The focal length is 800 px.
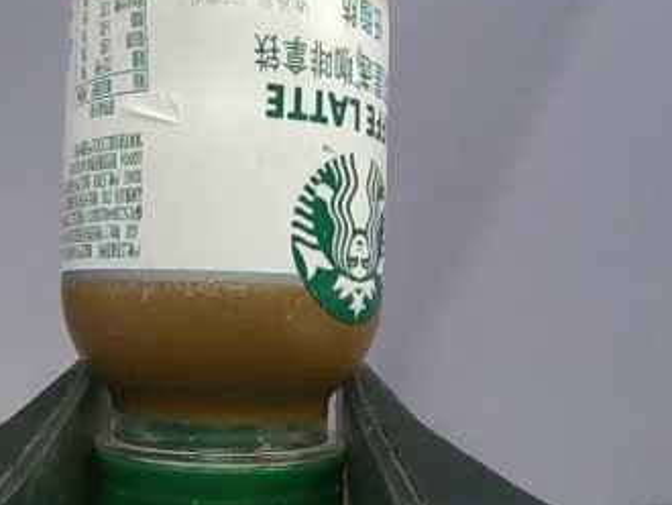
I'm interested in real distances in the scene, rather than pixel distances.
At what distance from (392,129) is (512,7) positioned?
16.9 cm

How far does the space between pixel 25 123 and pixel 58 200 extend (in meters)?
0.080

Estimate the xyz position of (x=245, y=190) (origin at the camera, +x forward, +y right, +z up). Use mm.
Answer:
(109, -13, 8)

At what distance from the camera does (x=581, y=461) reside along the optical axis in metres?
0.878

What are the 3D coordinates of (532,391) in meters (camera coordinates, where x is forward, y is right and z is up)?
(0.931, 0.223, -0.160)

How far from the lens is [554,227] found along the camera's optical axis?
91.7 centimetres

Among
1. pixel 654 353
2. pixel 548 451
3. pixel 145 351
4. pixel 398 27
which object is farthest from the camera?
pixel 548 451

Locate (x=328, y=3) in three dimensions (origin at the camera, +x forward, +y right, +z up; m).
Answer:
(0.116, -0.001, 0.036)

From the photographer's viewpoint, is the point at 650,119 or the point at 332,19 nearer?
the point at 332,19

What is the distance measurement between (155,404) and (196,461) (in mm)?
10

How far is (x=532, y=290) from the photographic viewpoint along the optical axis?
0.936 metres

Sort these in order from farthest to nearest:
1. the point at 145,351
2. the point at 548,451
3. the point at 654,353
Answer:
1. the point at 548,451
2. the point at 654,353
3. the point at 145,351

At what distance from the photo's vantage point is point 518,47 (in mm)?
862

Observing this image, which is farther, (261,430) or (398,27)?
(398,27)

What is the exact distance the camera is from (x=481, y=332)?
0.993m

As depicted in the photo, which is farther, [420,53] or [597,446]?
[597,446]

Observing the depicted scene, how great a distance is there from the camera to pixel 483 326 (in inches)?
38.98

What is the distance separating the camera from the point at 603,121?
0.873 metres

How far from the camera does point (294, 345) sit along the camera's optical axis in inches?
4.37

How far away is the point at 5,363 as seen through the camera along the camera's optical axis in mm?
747

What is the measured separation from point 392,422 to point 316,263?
2.4cm

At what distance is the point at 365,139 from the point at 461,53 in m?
0.737

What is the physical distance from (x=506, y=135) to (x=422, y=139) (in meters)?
0.123
